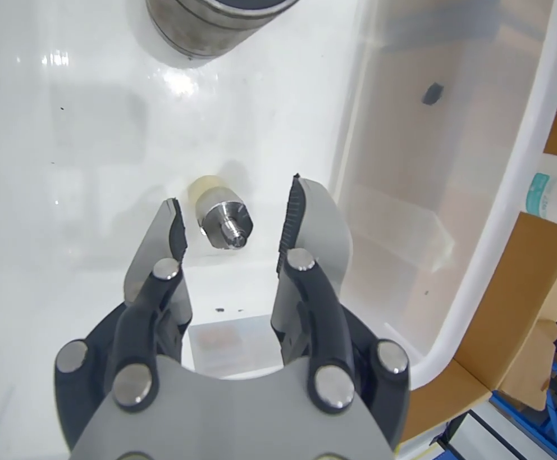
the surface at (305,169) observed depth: 0.179 m
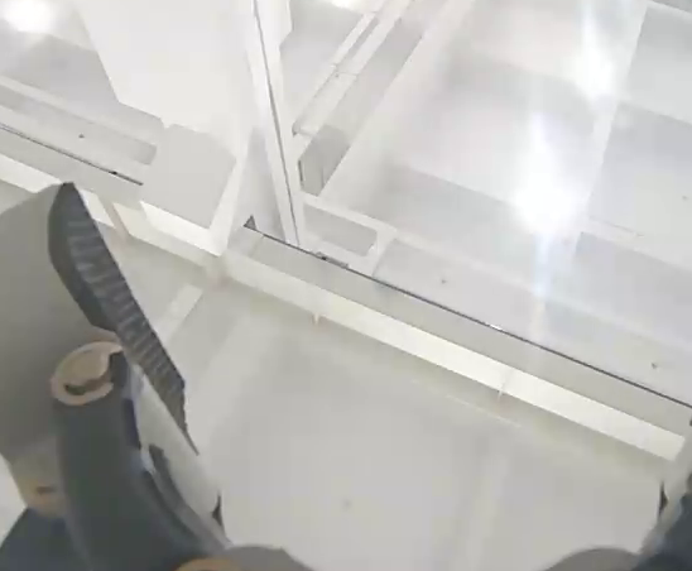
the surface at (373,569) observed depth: 2.529 m
